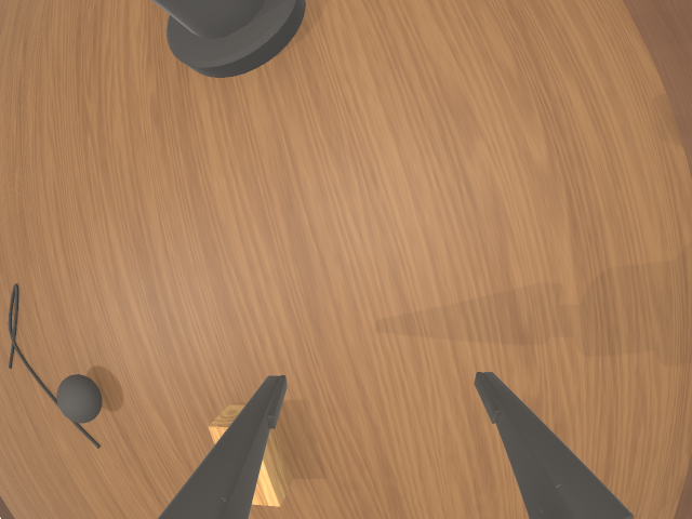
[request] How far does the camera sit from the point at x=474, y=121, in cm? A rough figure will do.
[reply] That's 17 cm.
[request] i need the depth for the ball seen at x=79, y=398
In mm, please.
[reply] 195 mm or so.
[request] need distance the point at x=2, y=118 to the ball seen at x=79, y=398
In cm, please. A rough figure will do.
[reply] Around 31 cm, point to point.
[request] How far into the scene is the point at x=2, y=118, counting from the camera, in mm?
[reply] About 229 mm from the camera.
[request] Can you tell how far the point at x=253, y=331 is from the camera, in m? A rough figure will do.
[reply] Roughly 0.20 m from the viewpoint.
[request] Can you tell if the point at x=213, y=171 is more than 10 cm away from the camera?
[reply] Yes
